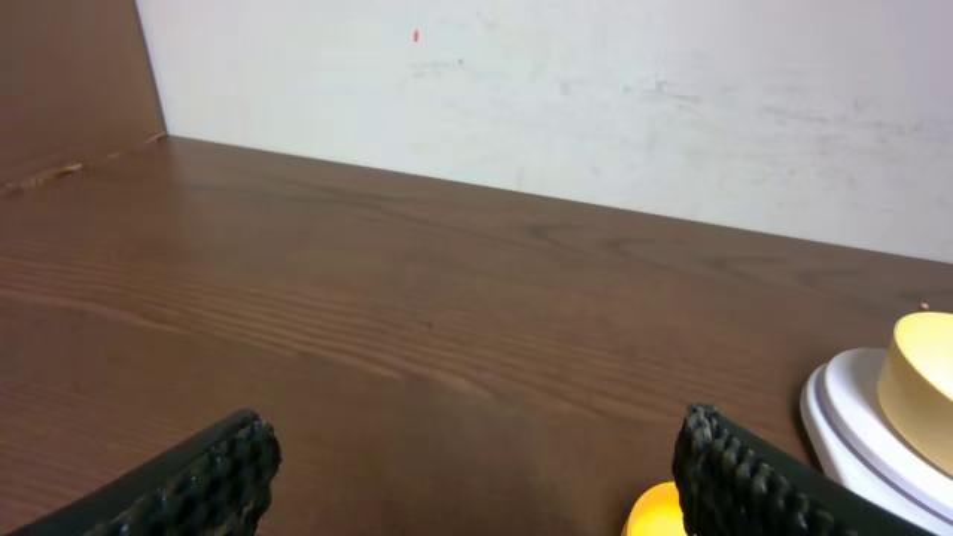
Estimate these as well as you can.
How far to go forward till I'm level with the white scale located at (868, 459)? 12.5 cm
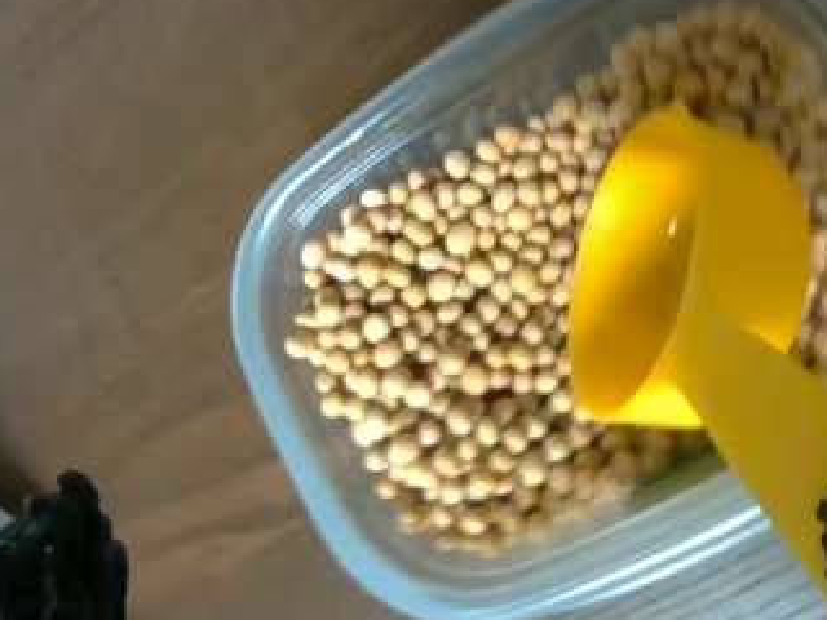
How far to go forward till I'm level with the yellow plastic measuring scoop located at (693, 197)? 8.4 cm
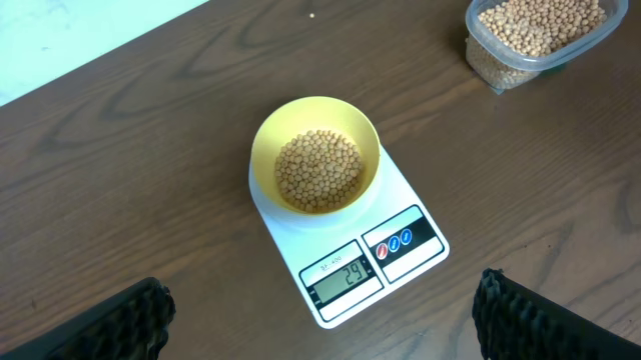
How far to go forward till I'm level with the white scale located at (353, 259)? 18.7 cm
